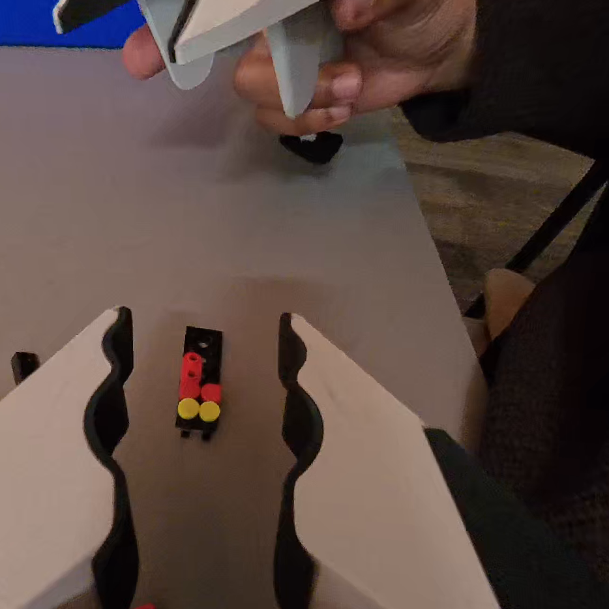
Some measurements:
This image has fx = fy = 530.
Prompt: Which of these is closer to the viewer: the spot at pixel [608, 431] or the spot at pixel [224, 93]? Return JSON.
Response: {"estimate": "spot at pixel [608, 431]"}

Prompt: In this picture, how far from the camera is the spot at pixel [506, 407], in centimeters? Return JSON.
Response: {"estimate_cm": 23.1}

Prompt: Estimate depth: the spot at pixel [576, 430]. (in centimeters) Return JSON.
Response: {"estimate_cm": 20.4}

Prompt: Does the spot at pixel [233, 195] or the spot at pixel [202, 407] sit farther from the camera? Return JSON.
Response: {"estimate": "spot at pixel [233, 195]"}

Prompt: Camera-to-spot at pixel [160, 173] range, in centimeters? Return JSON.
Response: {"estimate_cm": 28.9}

